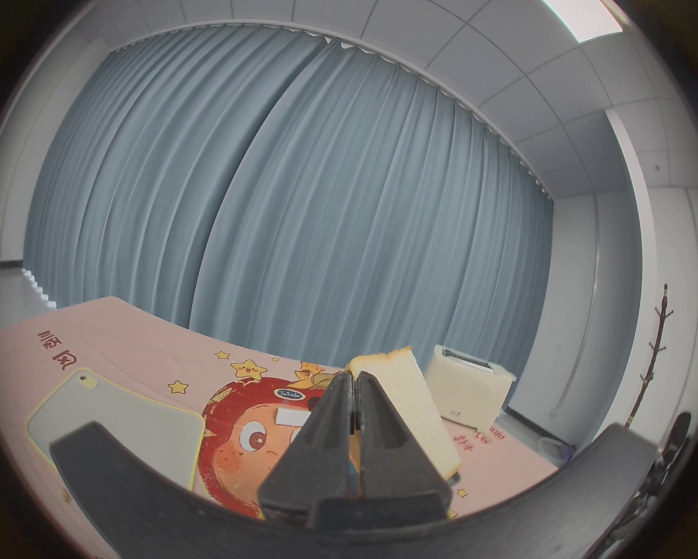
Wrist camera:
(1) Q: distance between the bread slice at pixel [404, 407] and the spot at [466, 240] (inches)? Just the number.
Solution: 57.6
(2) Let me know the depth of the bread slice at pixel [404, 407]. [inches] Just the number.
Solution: 3.3
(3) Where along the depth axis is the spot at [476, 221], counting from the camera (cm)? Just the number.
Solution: 123.5
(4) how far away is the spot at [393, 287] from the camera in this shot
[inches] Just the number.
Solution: 43.1
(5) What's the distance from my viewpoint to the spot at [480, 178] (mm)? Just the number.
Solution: 1237
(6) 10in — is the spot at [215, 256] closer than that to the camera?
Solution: No
